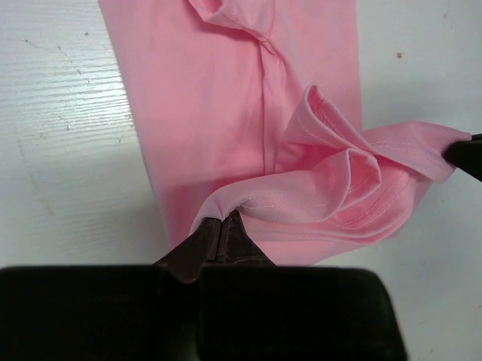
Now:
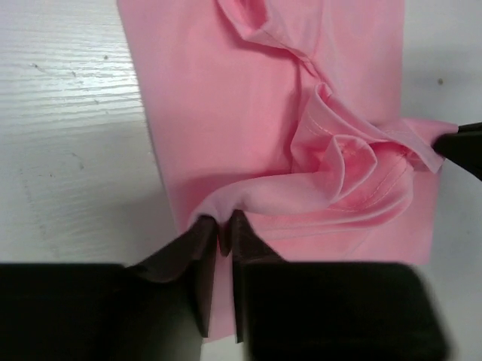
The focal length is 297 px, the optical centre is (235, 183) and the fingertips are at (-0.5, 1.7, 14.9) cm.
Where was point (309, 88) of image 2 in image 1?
[271, 68]
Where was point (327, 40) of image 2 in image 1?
[281, 20]
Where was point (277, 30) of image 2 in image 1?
[233, 12]
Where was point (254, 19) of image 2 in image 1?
[213, 3]
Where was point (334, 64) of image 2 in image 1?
[289, 43]
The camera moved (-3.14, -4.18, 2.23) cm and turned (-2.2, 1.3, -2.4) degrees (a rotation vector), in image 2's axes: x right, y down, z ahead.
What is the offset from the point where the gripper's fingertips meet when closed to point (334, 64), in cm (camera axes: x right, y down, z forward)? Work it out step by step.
Same point in image 1: (289, 43)
Lens distortion: small
Without the rotation = (289, 43) rotated by (2.2, -1.3, 2.4) degrees = (289, 32)
Shift in x = 289 - 334 = -45 px
Pixels from centre = 289 - 235 = 54 px
Depth = (focal length · move right - pixels from centre · move ahead) / shift = (297 · (-3.14) - 54 · 2.23) / (-45) = (-932.58 - 120.42) / (-45) = -1053 / (-45) = 23.4 cm
Right of the camera ≈ 7.8 cm
Down from the camera ≈ -9.5 cm
Offset = (right, down, depth) - fingertips = (7.8, -9.5, 23.4) - (-0.5, 1.7, 14.9) = (8.3, -11.2, 8.5) cm
Would closing now pinch that exact spot? no
